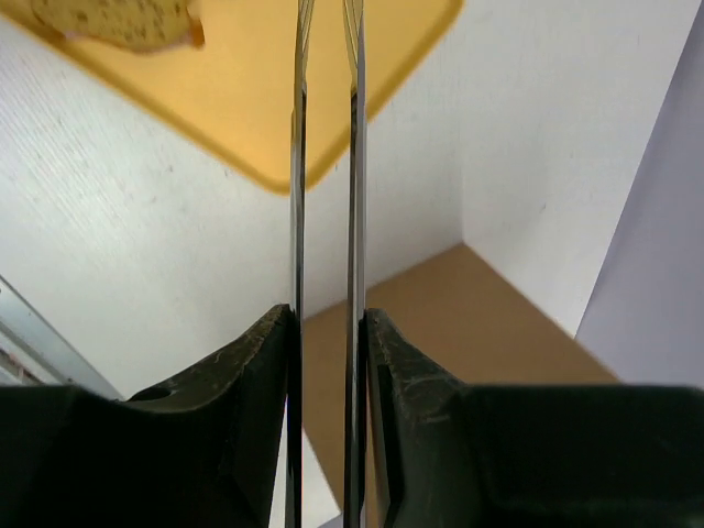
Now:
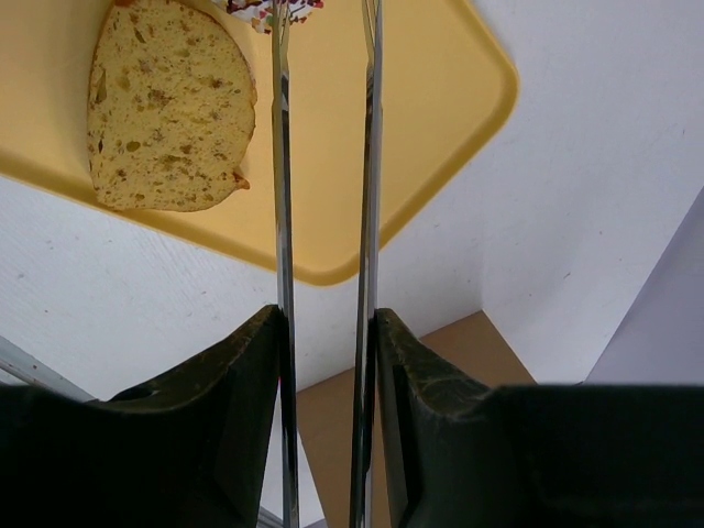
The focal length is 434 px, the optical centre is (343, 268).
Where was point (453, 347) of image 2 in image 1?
[439, 274]
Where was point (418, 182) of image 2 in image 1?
[393, 54]
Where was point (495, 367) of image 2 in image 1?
[485, 287]
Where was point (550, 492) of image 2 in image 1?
on the gripper
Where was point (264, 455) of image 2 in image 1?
on the gripper
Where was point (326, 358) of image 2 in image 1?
[306, 287]
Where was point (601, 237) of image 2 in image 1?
[571, 160]
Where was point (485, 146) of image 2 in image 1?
[456, 21]
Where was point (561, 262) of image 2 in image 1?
[537, 188]
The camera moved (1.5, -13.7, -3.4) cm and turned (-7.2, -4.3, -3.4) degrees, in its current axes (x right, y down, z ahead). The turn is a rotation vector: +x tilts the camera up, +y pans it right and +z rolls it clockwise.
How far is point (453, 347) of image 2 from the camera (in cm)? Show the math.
Same point in image 1: (439, 274)
Lens distortion: small
Corrected for the turn = (439, 274) rotated by (7.2, 4.3, 3.4) degrees = (476, 226)
Parallax in y = 226 - 347 = -121 px
Pixels from centre = 226 - 268 = -42 px
Depth = (focal length * move down - pixels from centre * move ahead) / parallax = (434 * (-13.7) - (-42) * (-3.4)) / (-121) = (-5945.8 - 142.8) / (-121) = -6088.6 / (-121) = 50.3 cm
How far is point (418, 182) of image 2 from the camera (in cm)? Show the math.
Same point in image 1: (393, 54)
Lens distortion: small
Corrected for the turn = (393, 54) rotated by (7.2, 4.3, 3.4) degrees = (447, -17)
Parallax in y = -17 - 182 = -199 px
Pixels from centre = -17 - 268 = -285 px
Depth = (focal length * move down - pixels from centre * move ahead) / parallax = (434 * (-13.7) - (-285) * (-3.4)) / (-199) = (-5945.8 - 969) / (-199) = -6914.8 / (-199) = 34.7 cm
